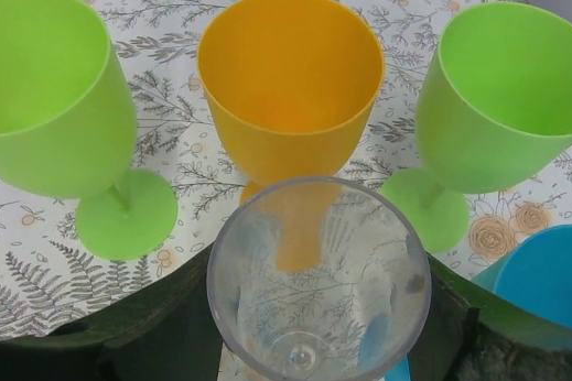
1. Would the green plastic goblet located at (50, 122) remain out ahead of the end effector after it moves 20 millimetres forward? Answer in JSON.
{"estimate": true}
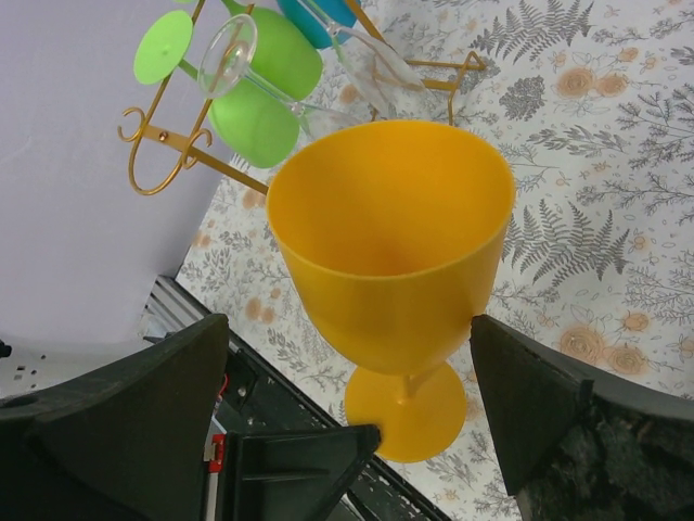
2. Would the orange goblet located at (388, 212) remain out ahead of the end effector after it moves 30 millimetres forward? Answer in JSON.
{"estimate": true}
